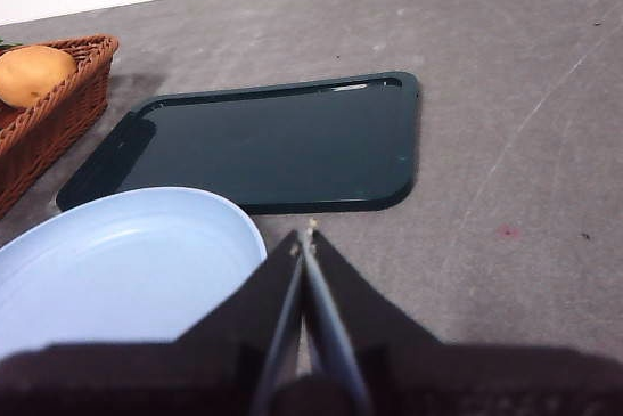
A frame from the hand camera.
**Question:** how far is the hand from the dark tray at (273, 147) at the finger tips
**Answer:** about 260 millimeters

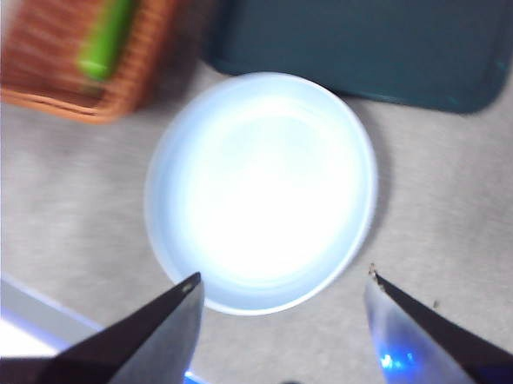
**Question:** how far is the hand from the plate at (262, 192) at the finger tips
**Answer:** about 213 millimeters

